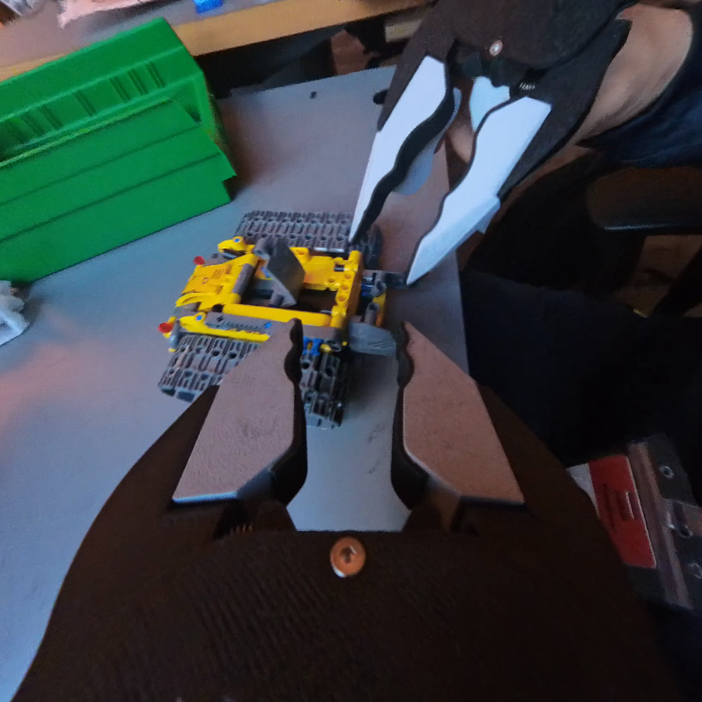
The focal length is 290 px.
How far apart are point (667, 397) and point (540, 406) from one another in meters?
0.079

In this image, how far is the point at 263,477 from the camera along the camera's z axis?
67 millimetres

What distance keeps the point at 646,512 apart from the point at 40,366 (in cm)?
46.4

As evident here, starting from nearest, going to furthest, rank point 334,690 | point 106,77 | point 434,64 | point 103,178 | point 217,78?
1. point 334,690
2. point 434,64
3. point 103,178
4. point 106,77
5. point 217,78

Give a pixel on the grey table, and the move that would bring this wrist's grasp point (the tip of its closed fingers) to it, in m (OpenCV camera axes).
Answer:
[76,399], offset (-0.233, 0.056, 0.098)

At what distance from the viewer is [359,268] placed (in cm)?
19.0

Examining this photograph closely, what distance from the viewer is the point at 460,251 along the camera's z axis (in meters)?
1.068

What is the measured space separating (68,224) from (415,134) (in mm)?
339

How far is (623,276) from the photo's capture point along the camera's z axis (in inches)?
27.93

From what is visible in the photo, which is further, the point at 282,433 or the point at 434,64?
the point at 434,64

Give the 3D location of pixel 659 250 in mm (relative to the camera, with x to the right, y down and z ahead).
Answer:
(962, -314, 920)

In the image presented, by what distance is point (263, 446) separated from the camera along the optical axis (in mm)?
73

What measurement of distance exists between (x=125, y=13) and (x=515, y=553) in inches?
29.61

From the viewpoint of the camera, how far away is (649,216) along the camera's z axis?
0.270 metres

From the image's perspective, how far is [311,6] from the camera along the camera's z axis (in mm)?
355

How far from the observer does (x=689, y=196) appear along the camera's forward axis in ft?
0.878

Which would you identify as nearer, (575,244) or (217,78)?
(217,78)

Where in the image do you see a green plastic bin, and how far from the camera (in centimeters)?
(95, 144), 24.4 centimeters

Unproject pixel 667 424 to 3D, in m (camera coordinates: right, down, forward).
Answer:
(0.206, 0.048, 0.192)
